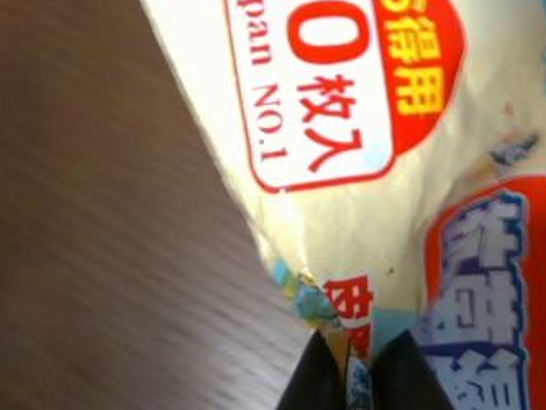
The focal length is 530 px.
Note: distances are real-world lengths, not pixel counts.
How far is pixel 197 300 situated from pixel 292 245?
7.3cm

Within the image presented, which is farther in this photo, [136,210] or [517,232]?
[136,210]

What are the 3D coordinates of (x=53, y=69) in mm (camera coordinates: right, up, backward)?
(-61, 39, -159)

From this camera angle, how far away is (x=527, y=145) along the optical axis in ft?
0.317

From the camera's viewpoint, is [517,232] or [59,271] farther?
[59,271]

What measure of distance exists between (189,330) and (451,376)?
7.1 centimetres

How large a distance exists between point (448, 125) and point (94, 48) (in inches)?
4.47

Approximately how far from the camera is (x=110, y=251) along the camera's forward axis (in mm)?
151

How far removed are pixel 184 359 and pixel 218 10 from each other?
0.098 metres

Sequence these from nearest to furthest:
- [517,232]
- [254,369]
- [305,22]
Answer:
[305,22] → [517,232] → [254,369]

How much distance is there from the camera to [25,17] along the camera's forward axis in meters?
0.163

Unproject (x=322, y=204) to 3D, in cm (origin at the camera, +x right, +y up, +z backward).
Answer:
(0.7, 0.0, -7.6)

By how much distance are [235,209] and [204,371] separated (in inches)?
1.68

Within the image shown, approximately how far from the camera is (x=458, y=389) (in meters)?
0.099

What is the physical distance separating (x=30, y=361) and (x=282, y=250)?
0.110 meters

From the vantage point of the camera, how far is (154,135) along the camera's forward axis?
0.490 feet

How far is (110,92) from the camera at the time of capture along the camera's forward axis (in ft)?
0.505

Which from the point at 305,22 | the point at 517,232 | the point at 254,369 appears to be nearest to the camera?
the point at 305,22

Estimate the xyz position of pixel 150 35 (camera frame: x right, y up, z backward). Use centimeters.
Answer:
(-3.3, 4.7, -15.1)

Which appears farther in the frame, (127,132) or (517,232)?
(127,132)

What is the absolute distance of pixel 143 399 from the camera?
0.148 m

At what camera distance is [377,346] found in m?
0.080

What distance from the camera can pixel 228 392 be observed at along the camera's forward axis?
0.141m
